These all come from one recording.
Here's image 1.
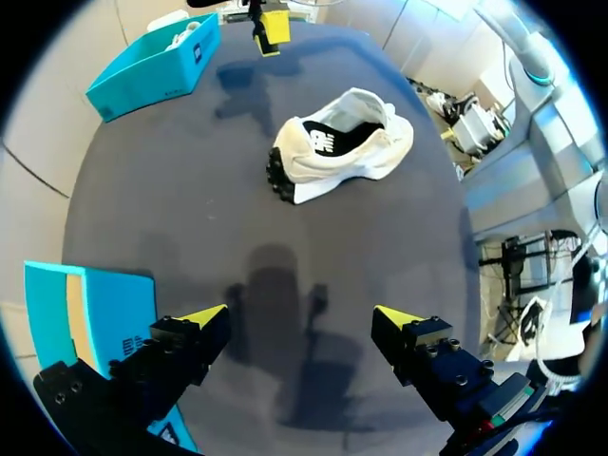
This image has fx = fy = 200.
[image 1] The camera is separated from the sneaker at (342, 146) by 11 inches.
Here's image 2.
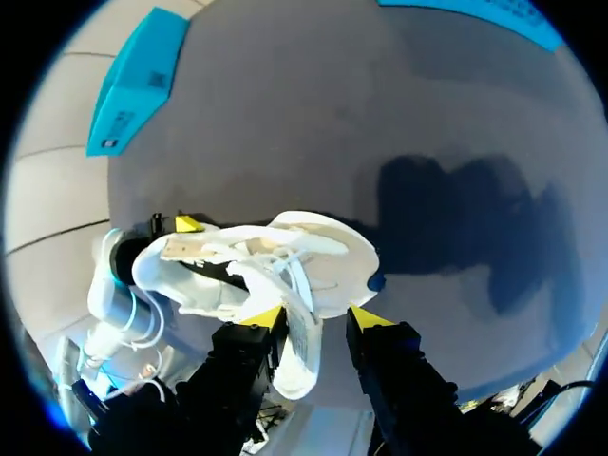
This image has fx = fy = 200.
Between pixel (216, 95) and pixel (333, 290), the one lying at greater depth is pixel (216, 95).
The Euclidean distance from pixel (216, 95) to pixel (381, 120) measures 9 inches.
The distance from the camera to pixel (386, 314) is 8 inches.
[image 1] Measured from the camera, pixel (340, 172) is 10 inches away.
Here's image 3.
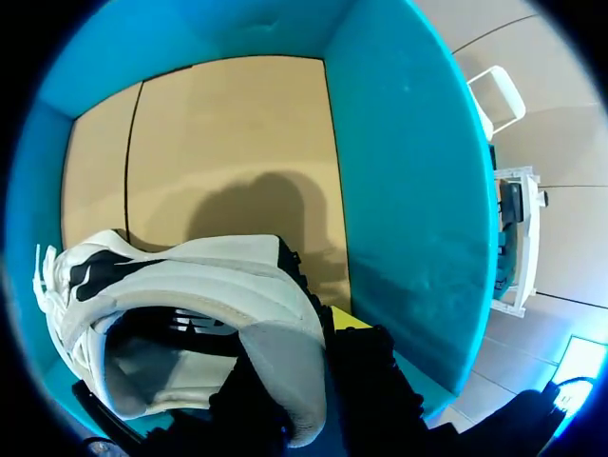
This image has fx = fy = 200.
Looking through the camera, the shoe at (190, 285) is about 3 inches away.
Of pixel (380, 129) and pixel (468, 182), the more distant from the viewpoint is pixel (380, 129).
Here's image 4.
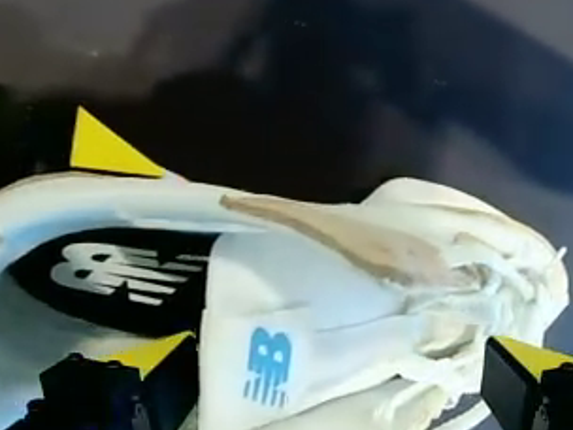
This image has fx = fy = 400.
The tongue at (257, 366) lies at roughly 4 inches from the camera.
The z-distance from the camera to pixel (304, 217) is 3 inches.
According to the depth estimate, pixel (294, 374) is 4 inches from the camera.
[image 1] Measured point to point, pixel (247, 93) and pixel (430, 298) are 22 inches apart.
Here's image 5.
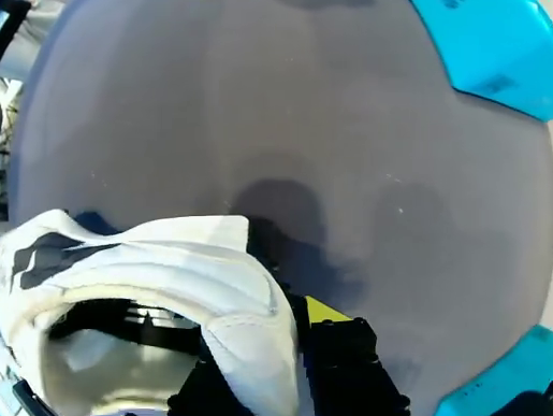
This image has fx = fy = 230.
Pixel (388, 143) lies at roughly 6 inches from the camera.
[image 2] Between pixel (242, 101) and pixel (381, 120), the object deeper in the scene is pixel (242, 101).
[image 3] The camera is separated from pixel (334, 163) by 7 inches.
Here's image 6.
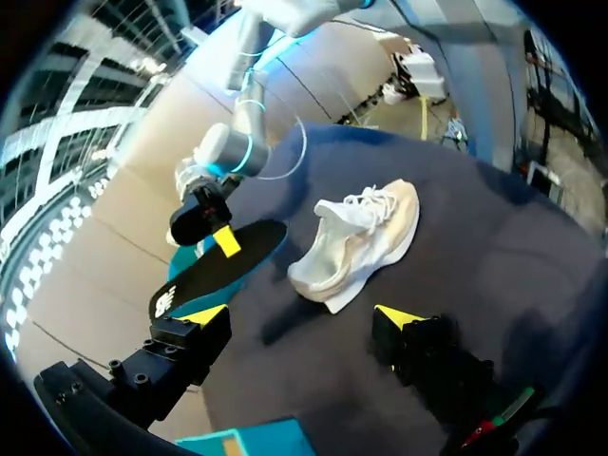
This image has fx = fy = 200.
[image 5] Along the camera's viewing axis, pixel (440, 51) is 6 inches out.
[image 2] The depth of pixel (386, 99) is 6 inches.
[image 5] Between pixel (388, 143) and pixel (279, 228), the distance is 4 inches.
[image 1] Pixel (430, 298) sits 11 inches from the camera.
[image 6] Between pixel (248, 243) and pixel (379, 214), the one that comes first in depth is pixel (248, 243).
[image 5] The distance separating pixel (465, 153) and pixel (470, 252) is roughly 4 inches.
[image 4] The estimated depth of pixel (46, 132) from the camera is 6 inches.
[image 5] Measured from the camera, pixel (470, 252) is 6 inches away.
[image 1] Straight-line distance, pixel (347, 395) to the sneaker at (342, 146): 15 inches.
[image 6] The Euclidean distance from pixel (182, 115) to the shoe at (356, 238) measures 95 inches.
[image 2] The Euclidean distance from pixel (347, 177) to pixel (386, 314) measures 6 inches.
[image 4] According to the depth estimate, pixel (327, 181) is 8 inches from the camera.
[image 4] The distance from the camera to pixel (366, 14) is 7 inches.
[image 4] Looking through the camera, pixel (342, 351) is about 4 inches away.
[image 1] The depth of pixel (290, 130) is 8 inches.
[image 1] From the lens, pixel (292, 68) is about 15 inches away.
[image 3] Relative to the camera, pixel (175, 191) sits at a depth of 5 inches.
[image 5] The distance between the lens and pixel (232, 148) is 6 inches.
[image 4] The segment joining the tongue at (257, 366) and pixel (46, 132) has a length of 6 inches.
